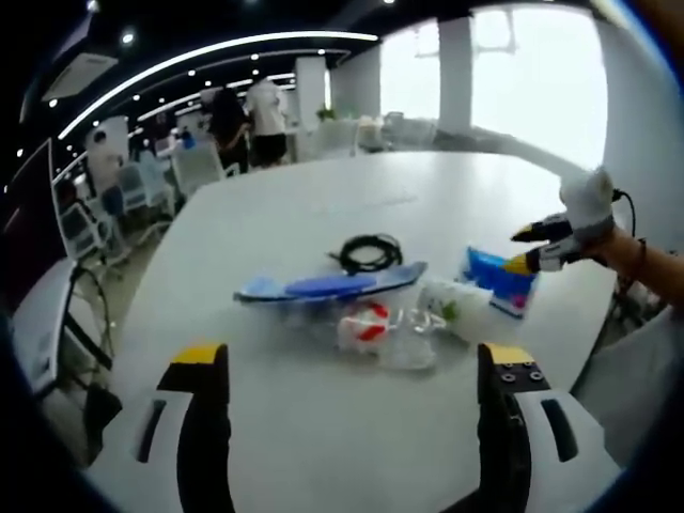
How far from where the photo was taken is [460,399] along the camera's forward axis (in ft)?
0.599

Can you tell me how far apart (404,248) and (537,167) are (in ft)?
5.984

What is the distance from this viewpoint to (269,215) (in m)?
0.547

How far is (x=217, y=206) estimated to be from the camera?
62.9cm

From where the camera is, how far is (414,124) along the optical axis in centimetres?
236.6

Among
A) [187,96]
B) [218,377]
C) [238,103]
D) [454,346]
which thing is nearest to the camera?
[218,377]

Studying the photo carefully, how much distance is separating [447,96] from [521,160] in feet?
5.452

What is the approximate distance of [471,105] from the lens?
209.0cm

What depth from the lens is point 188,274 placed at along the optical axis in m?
0.362

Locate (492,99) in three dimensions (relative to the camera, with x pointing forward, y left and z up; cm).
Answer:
(180.1, -163.3, 174.1)

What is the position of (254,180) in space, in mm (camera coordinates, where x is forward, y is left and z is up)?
(827, 386, 285)

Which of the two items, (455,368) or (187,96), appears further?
(187,96)

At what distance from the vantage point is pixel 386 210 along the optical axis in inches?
21.50

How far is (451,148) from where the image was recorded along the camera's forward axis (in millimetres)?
2206

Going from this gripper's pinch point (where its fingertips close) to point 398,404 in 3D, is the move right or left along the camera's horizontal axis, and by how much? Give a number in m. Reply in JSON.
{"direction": "right", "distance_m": 0.051}

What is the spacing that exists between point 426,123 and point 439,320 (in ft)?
8.666

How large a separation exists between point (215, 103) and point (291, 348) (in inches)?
113.09

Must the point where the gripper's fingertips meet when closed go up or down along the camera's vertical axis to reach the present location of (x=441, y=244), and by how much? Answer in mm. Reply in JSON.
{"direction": "up", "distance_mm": 63}

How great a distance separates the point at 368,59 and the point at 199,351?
17.814ft

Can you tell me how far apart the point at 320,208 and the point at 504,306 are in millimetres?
464

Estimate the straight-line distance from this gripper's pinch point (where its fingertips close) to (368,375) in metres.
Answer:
0.130

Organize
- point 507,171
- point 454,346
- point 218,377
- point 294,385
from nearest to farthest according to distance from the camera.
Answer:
point 218,377, point 294,385, point 454,346, point 507,171

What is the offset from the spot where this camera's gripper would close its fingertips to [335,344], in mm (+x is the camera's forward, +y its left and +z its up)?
(129, 16, -61)

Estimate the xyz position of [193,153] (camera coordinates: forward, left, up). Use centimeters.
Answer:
(171.2, 156.4, 97.1)

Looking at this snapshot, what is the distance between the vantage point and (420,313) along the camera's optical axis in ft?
0.746

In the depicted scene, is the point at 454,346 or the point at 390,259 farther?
the point at 390,259

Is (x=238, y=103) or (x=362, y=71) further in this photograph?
(x=362, y=71)
